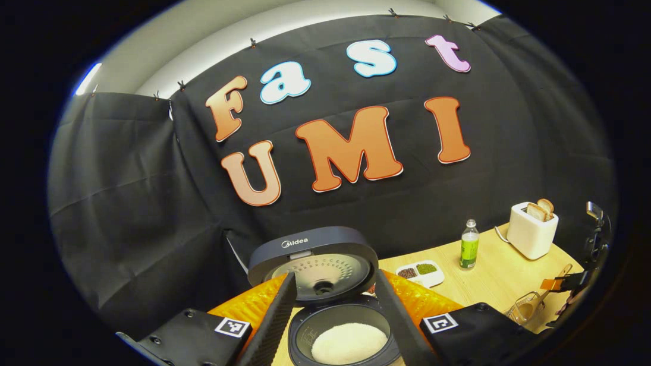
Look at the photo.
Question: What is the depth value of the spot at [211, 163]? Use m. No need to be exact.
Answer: 0.90

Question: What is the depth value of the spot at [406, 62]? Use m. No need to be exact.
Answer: 0.58

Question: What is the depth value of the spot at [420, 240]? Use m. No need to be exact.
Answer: 0.72

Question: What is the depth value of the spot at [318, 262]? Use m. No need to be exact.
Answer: 0.29

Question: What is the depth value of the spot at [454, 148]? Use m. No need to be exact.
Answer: 0.60

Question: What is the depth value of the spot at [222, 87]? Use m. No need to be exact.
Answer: 0.79

